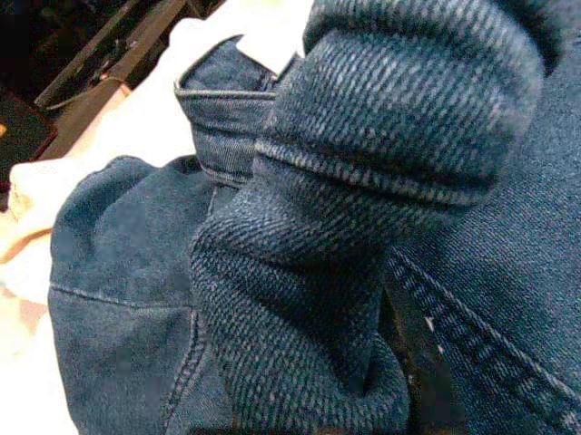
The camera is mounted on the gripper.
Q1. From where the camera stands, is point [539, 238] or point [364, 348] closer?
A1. Point [364, 348].

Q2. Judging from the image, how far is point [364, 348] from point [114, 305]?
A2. Around 0.098 metres.

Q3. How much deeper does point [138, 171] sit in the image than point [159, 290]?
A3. Around 0.046 metres.

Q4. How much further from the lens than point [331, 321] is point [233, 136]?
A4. Around 0.069 metres.

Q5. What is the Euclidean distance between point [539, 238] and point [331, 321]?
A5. Around 0.067 metres.

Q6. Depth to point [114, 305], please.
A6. Around 0.126 metres.

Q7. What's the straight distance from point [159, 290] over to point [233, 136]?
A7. Around 0.059 metres.

